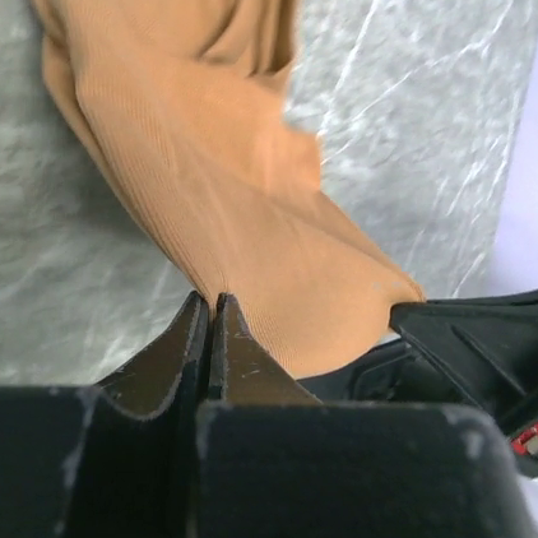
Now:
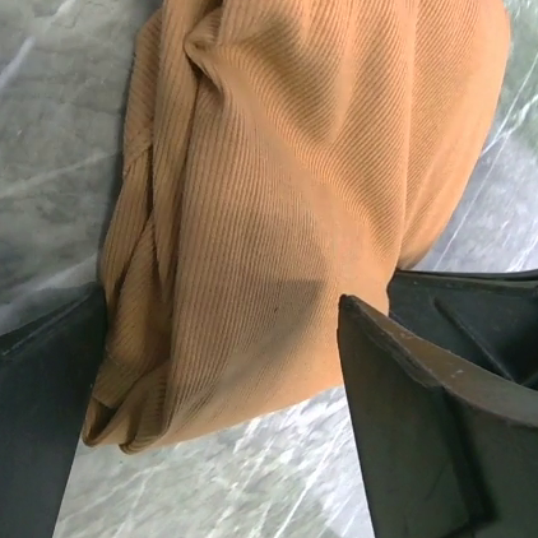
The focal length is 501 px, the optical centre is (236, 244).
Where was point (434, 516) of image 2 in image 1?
on the gripper
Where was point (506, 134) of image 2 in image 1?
out of view
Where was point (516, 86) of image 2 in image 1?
out of view
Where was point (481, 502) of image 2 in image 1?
on the gripper
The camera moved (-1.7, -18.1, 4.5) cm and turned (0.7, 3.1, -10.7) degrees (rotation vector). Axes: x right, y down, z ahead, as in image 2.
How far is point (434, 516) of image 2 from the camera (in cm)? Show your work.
Same point in image 1: it moves with the camera, so can't triangulate
Depth ≈ 7.7 cm
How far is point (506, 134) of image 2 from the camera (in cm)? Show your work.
Same point in image 1: out of view, so can't triangulate
Depth ≈ 35.5 cm
